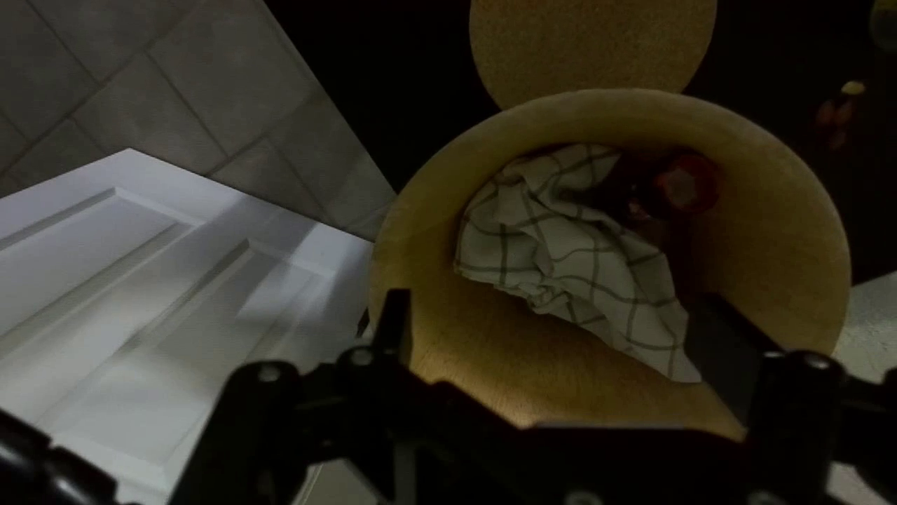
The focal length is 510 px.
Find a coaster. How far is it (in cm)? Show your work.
Pixel: (592, 49)
Endpoints: (473, 55), (704, 55)
Size in the image = 704 − 473 = 231 px
Real size ≈ 17.8 cm
Depth = focal length × real size ÷ size in the image = 510 × 17.8 ÷ 231 = 39.3 cm
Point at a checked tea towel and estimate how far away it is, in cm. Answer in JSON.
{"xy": [581, 260], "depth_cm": 38.8}
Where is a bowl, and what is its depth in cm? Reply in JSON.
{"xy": [778, 211], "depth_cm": 31.4}
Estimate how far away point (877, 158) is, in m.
0.417
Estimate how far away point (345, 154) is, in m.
1.241
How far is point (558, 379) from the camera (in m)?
0.443
